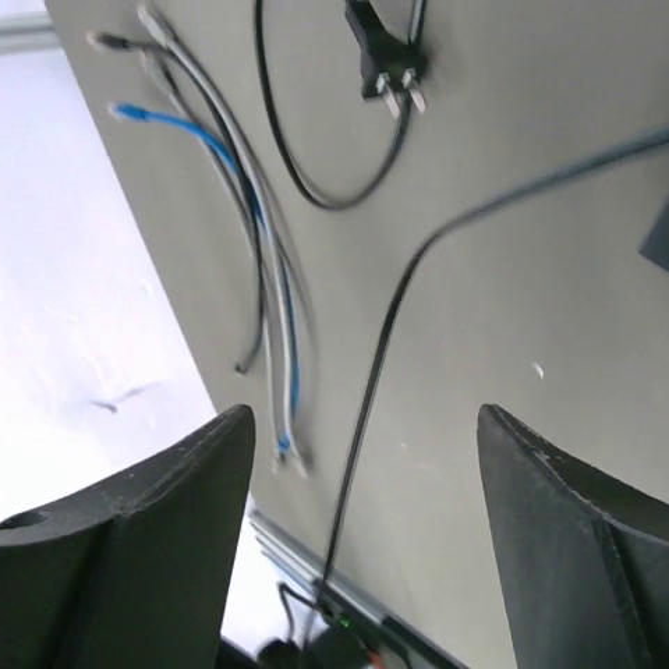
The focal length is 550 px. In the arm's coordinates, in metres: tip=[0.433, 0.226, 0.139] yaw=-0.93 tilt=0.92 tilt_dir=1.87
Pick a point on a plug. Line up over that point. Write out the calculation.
Plug: at (393, 63)
Spot straight below the gripper: (608, 281)
Offset right in the picture ≈ -0.100 m
Offset up in the picture ≈ 0.068 m
Picture right, in the arm's axes = (cos(yaw), sin(yaw)) = (cos(-0.93), sin(-0.93)) = (0.598, -0.802)
Picture up, in the arm's axes = (-sin(yaw), cos(yaw)) = (0.802, 0.598)
Move = offset right × picture right + offset up × picture up = -0.100 × (0.598, -0.802) + 0.068 × (0.802, 0.598) = (-0.005, 0.121) m
Goal = tip + move = (0.433, 0.226) + (-0.005, 0.121) = (0.428, 0.347) m
Length of the move = √((-0.005)² + 0.121²) = 0.121 m
Lined up before the move (within 0.02 m)? 0.121 ≥ 0.02, so no
